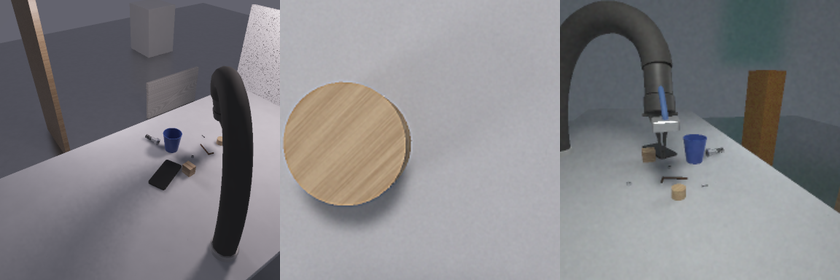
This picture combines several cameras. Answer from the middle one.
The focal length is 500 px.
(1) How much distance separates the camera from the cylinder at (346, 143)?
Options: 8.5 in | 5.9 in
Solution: 5.9 in
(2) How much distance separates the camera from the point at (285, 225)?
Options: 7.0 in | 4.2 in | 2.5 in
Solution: 7.0 in
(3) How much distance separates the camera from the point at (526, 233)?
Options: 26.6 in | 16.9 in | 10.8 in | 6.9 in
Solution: 6.9 in
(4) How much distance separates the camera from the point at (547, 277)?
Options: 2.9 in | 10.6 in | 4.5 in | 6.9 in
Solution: 6.9 in
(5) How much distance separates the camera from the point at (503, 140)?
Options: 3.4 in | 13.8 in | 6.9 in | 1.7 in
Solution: 6.9 in
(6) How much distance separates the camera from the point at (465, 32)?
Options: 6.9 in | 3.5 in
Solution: 6.9 in
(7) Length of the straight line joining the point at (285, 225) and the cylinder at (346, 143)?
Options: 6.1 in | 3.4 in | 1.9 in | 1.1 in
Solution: 1.9 in
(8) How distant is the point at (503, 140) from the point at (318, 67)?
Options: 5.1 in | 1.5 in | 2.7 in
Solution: 2.7 in
